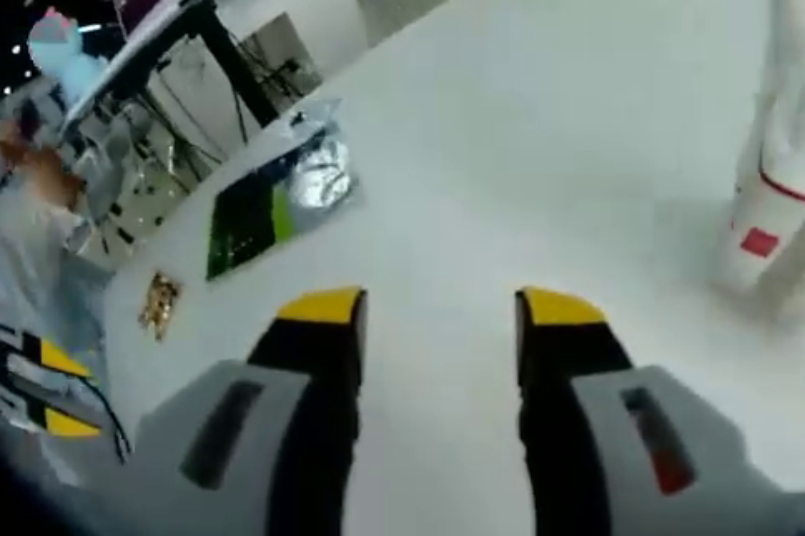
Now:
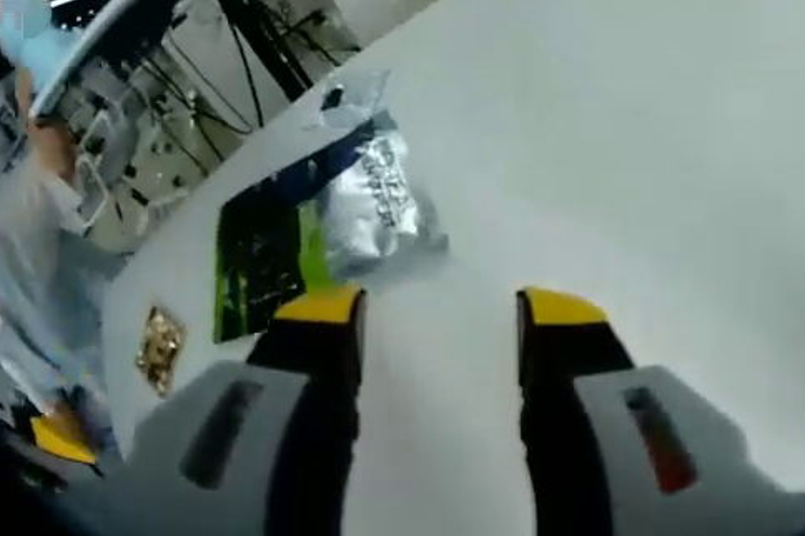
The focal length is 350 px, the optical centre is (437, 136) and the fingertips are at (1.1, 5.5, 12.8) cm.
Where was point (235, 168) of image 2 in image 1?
[222, 174]
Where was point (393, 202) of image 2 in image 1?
[333, 176]
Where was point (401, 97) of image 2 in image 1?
[355, 118]
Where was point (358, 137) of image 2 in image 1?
[314, 140]
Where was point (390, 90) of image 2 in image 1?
[342, 109]
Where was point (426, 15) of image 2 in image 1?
[381, 49]
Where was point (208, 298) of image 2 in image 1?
[203, 256]
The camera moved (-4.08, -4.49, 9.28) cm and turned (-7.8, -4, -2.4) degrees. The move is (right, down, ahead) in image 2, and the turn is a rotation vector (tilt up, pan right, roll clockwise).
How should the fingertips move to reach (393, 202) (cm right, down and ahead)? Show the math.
In image 1: (333, 176)
Lens distortion: small
Without the rotation = (333, 176) rotated by (7.8, 4, 2.4) degrees = (359, 124)
Parallax in y = 124 - 202 = -78 px
Pixels from centre = 124 - 136 = -12 px
Depth = (focal length · move down - pixels from centre · move ahead) / parallax = (350 · (-4.49) - (-12) · 9.28) / (-78) = (-1571.5 - (-111.36)) / (-78) = -1460.14 / (-78) = 18.7 cm
Right of the camera = (x - centre x) · depth / focal length = (393 - 437) · 18.7 / 350 = -2.4 cm
Down from the camera = (y - centre y) · depth / focal length = (202 - 136) · 18.7 / 350 = 3.5 cm
Offset = (right, down, depth) - fingertips = (-2.4, 3.5, 18.7) - (1.1, 5.5, 12.8) = (-3.5, -2.0, 5.9) cm
Would the fingertips close on that exact spot? no
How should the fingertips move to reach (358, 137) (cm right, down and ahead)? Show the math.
In image 1: (314, 140)
Lens distortion: small
Without the rotation = (314, 140) rotated by (7.8, 4, 2.4) degrees = (341, 88)
Parallax in y = 88 - 137 = -49 px
Pixels from centre = 88 - 136 = -48 px
Depth = (focal length · move down - pixels from centre · move ahead) / parallax = (350 · (-4.49) - (-48) · 9.28) / (-49) = (-1571.5 - (-445.44)) / (-49) = -1126.06 / (-49) = 23.0 cm
Right of the camera = (x - centre x) · depth / focal length = (358 - 437) · 23.0 / 350 = -5.2 cm
Down from the camera = (y - centre y) · depth / focal length = (137 - 136) · 23.0 / 350 = 0.1 cm
Offset = (right, down, depth) - fingertips = (-5.2, 0.1, 23.0) - (1.1, 5.5, 12.8) = (-6.3, -5.4, 10.2) cm
Would the fingertips close on that exact spot? no
